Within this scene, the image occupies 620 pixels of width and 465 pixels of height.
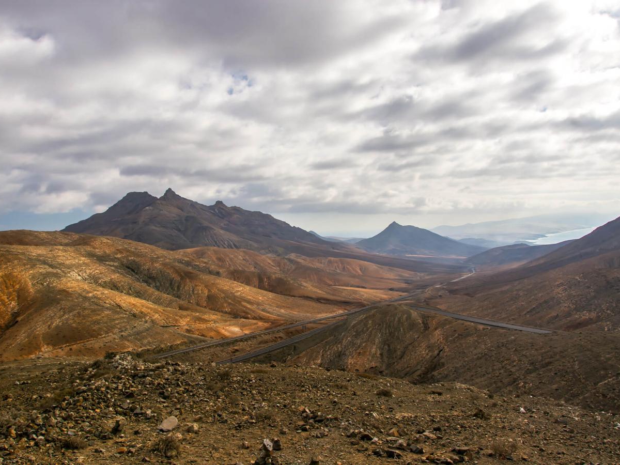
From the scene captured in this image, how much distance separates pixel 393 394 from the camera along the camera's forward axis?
2393 cm

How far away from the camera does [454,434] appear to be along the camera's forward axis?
53.5ft

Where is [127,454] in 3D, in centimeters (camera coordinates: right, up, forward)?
(-590, -718, 1148)

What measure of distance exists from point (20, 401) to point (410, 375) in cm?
5290

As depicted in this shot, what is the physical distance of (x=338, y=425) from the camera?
619 inches

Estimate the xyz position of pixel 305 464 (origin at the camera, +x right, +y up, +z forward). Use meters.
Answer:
(-0.17, -7.30, 11.40)

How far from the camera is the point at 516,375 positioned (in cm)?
4263

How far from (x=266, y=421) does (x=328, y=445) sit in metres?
3.39

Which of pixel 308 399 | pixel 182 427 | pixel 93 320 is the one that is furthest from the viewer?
pixel 93 320

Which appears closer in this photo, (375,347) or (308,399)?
(308,399)

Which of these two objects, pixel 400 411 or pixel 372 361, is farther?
pixel 372 361

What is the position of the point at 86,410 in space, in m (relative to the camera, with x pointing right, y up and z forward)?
(-9.20, -7.35, 14.56)

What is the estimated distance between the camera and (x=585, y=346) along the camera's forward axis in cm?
4415

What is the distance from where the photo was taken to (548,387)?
3810 centimetres

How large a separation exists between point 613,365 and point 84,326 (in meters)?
84.6

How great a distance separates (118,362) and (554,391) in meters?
39.6

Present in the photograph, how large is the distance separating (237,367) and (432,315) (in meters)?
63.7

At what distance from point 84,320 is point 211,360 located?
29.3m

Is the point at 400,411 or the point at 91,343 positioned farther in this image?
the point at 91,343

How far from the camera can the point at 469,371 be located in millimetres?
49312

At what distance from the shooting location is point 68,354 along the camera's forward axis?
202 ft

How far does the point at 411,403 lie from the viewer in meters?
22.1

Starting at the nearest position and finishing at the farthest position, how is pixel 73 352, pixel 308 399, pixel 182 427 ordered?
pixel 182 427 → pixel 308 399 → pixel 73 352
